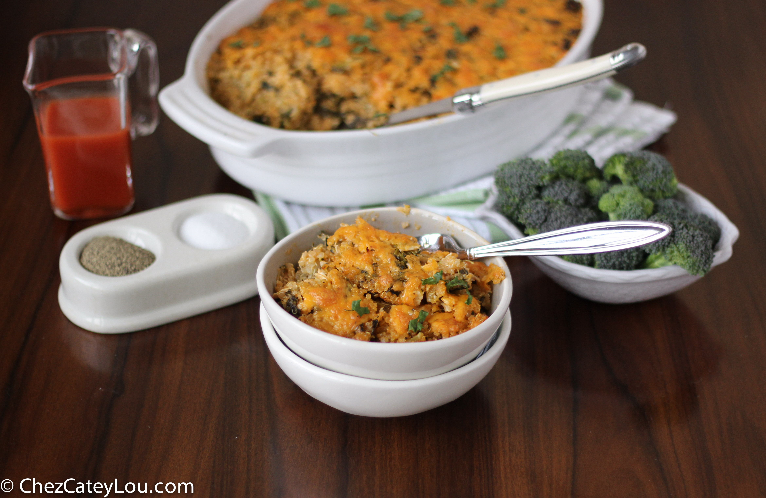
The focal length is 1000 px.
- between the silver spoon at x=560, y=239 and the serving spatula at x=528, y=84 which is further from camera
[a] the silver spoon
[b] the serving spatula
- [b]
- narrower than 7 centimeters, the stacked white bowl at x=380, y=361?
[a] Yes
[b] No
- [b]
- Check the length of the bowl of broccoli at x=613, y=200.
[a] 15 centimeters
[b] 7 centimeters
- [a]
